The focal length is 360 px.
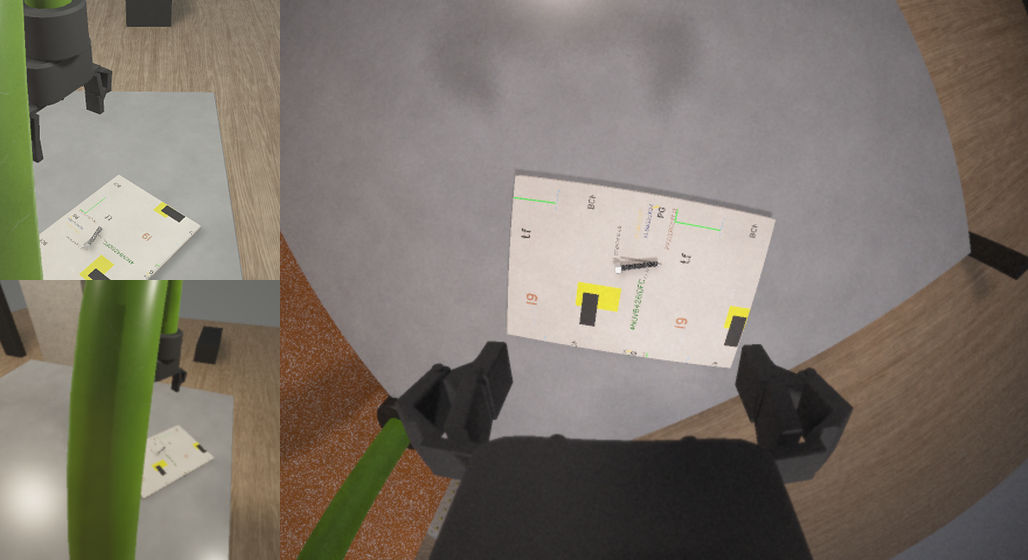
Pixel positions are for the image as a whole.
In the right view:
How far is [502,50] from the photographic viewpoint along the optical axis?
0.853 feet

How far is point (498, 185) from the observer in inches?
12.05

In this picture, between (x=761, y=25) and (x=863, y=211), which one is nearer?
(x=761, y=25)

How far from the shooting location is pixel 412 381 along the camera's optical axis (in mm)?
386

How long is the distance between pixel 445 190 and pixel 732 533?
35.7 cm

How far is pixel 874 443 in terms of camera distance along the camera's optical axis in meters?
1.646

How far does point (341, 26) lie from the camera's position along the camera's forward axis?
220mm

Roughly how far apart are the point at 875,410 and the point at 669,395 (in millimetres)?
1707

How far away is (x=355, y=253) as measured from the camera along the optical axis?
1.048 ft

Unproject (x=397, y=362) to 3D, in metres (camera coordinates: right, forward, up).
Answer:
(-0.330, 0.374, -0.108)

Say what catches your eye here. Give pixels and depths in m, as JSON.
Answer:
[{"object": "book", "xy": [638, 303], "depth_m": 0.344}, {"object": "bolt", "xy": [633, 266], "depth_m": 0.324}]

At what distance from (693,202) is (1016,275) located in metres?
1.458

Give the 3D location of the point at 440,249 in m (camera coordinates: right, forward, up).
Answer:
(-0.219, 0.325, 0.032)

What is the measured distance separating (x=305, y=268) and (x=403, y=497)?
0.392 m

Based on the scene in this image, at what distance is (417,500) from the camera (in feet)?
1.414

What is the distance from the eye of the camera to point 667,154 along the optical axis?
305 millimetres

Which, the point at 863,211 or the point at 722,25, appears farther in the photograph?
the point at 863,211
